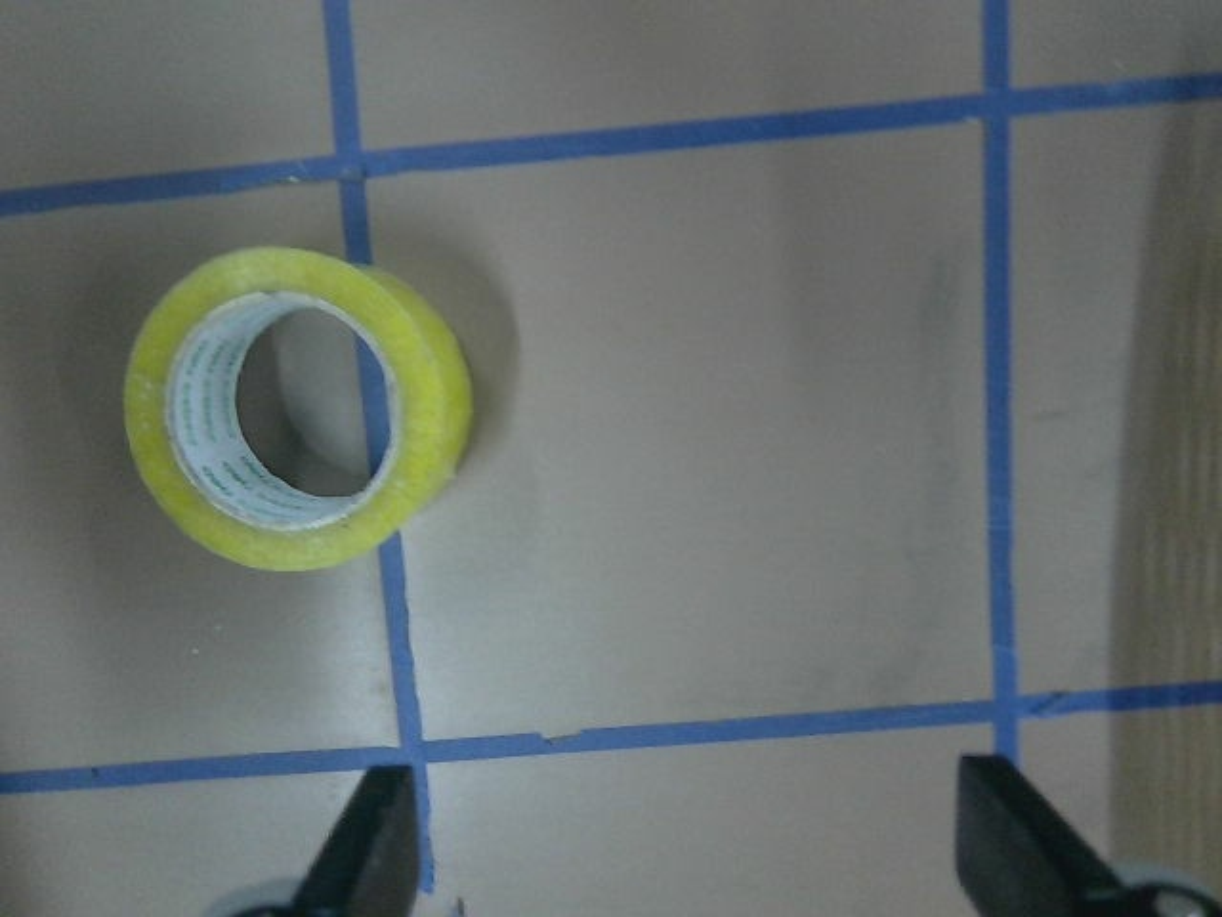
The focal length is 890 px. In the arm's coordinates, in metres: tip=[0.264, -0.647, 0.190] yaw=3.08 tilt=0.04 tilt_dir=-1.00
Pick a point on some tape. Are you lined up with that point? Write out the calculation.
Tape: at (197, 463)
Going straight down, the gripper lands at: (660, 569)
Offset right in the image ≈ -0.162 m
Offset up in the image ≈ 0.050 m
Image right, in the arm's axes = (cos(yaw), sin(yaw)) = (cos(3.08), sin(3.08)) = (-0.998, 0.062)
Image up, in the arm's axes = (-sin(yaw), cos(yaw)) = (-0.062, -0.998)
Move = offset right × image right + offset up × image up = -0.162 × (-0.998, 0.062) + 0.050 × (-0.062, -0.998) = (0.159, -0.060) m
Target = tip + move = (0.264, -0.647) + (0.159, -0.060) = (0.423, -0.707) m
Length of the move = √(0.159² + (-0.060)²) = 0.170 m
Lined up (within 0.02 m)? 0.170 ≥ 0.02, so no
